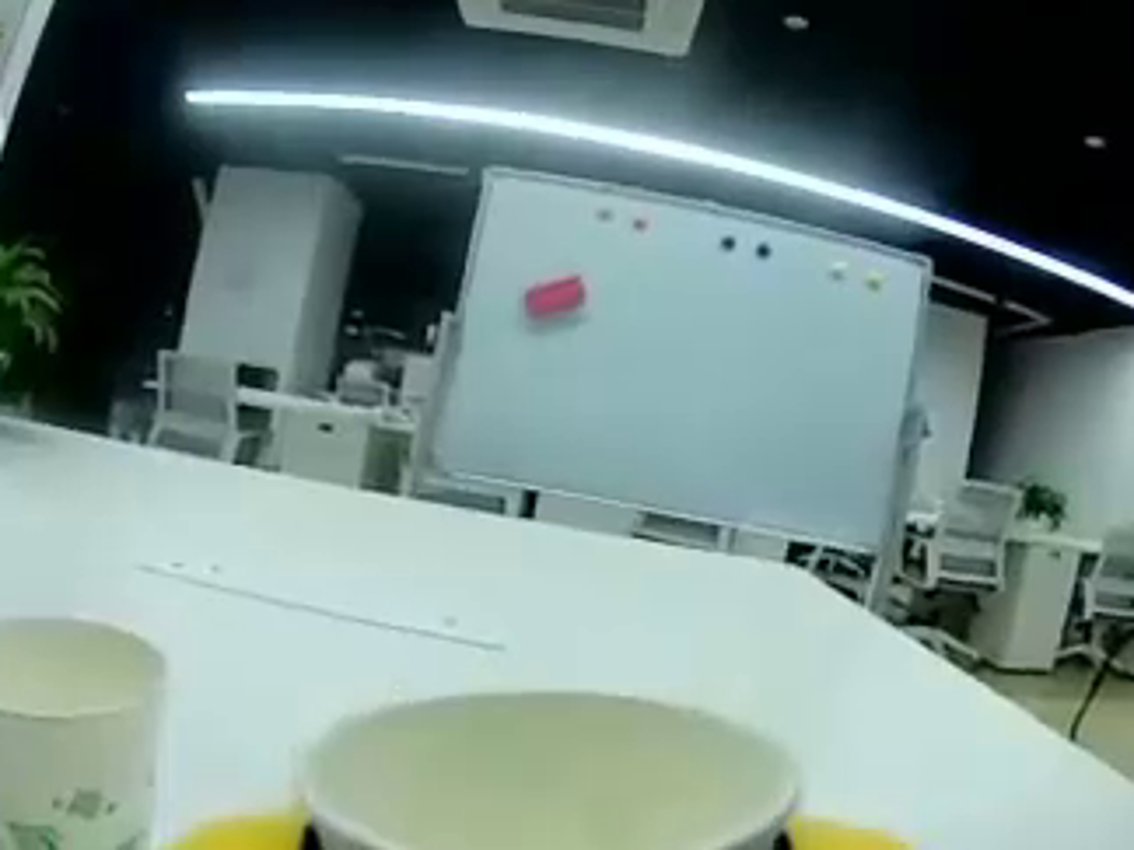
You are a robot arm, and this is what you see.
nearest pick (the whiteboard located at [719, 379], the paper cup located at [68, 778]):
paper cup
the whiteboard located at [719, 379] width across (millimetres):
577
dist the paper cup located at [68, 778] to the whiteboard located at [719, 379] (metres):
1.263
